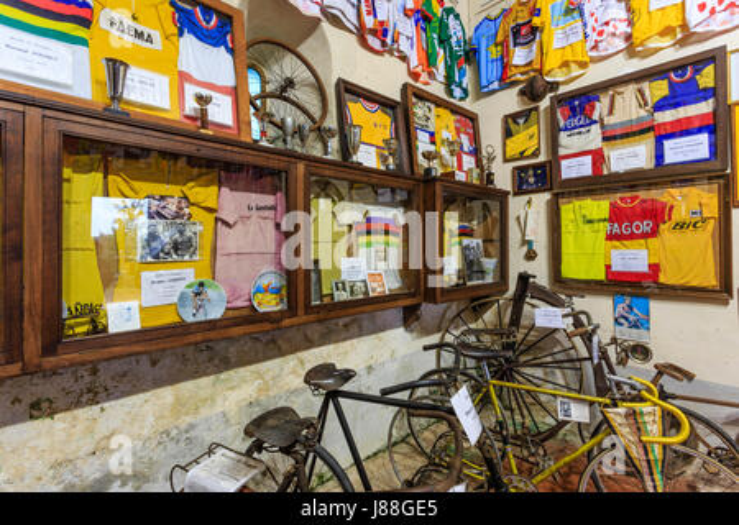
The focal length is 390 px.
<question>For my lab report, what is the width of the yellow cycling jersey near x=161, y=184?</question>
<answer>1.5 feet.</answer>
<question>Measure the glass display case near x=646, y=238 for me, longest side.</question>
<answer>3.6 feet.</answer>
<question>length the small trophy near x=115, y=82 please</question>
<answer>0.7 feet.</answer>
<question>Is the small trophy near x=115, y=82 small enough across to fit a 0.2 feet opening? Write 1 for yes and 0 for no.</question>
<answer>0</answer>
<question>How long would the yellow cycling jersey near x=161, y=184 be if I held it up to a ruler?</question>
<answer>2.3 feet.</answer>
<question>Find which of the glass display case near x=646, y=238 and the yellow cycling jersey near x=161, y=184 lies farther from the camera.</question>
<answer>The glass display case.</answer>
